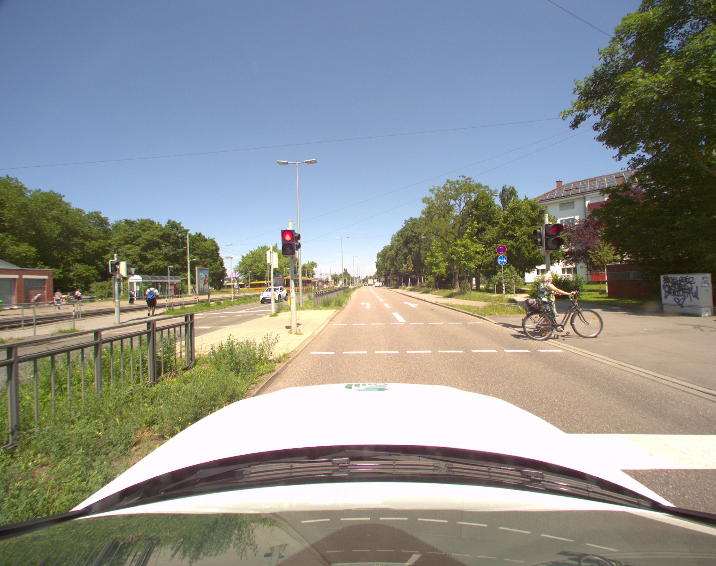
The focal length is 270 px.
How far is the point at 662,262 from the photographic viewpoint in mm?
11099

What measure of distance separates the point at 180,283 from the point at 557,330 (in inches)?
2110

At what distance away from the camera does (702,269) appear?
10.5 m

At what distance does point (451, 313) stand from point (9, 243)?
2684 inches

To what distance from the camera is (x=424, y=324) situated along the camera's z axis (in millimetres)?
9412

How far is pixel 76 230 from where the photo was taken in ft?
195

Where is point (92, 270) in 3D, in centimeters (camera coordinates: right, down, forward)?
(-6304, -257, 6252)

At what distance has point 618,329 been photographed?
7151 millimetres

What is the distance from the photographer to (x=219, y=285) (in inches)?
3093

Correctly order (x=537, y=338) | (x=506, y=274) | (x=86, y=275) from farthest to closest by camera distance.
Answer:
1. (x=86, y=275)
2. (x=506, y=274)
3. (x=537, y=338)

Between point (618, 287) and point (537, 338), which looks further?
point (618, 287)

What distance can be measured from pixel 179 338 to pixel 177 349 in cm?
17

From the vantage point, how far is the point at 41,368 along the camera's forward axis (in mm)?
5521

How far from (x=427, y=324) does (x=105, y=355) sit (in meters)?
8.18

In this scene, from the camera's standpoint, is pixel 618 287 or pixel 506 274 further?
pixel 506 274

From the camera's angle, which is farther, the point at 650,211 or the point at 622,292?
the point at 622,292

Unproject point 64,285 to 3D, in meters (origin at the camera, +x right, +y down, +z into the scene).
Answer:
(-64.37, 0.88, 57.83)

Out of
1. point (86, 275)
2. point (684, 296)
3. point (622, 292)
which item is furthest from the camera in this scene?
point (86, 275)

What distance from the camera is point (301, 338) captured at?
7.13 metres

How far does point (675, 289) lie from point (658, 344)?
6151mm

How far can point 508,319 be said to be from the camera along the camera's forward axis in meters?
10.1

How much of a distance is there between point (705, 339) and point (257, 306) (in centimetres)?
2179

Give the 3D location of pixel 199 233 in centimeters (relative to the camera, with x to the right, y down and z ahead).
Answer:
(-4459, -1283, 7281)
